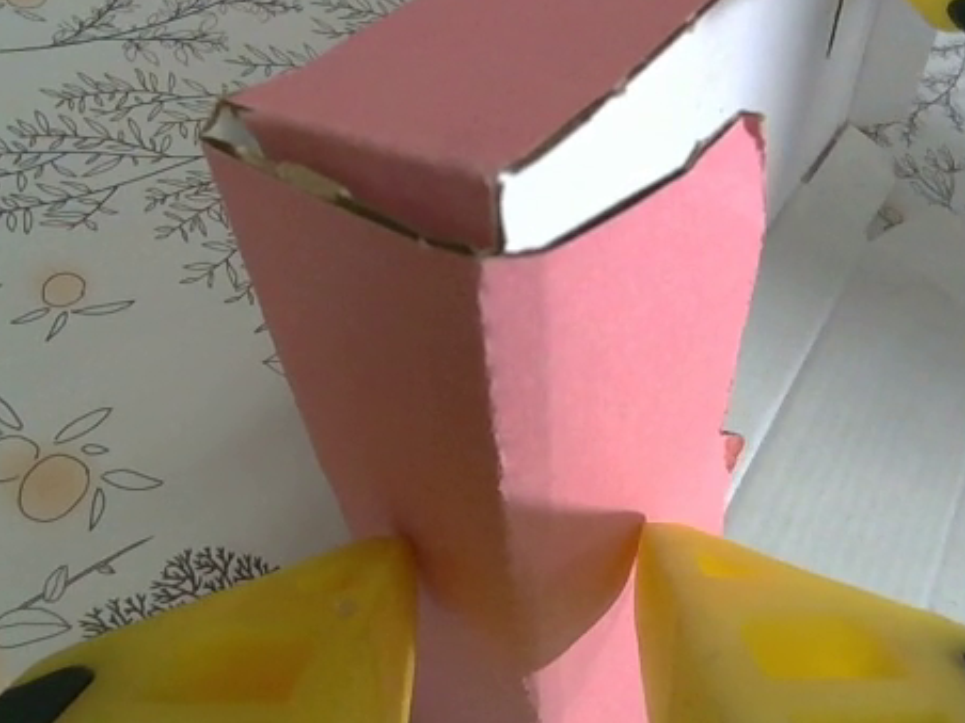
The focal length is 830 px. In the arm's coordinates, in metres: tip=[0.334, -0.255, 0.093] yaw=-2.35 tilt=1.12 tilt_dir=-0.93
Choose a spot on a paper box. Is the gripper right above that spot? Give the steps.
Paper box: at (498, 233)
Going straight down, the gripper lands at: (525, 571)
Error right in the image ≈ -0.018 m
Error up in the image ≈ 0.007 m
Image right, in the arm's axes = (cos(yaw), sin(yaw)) = (cos(-2.35), sin(-2.35)) = (-0.703, -0.711)
Image up, in the arm's axes = (-sin(yaw), cos(yaw)) = (0.711, -0.703)
Move = error right × image right + error up × image up = -0.018 × (-0.703, -0.711) + 0.007 × (0.711, -0.703) = (0.018, 0.008) m
Target = tip + move = (0.334, -0.255) + (0.018, 0.008) = (0.352, -0.247) m
Length of the move = √(0.018² + 0.008²) = 0.01970 m
Lined up (within 0.02 m)? 0.01970 < 0.02, so yes
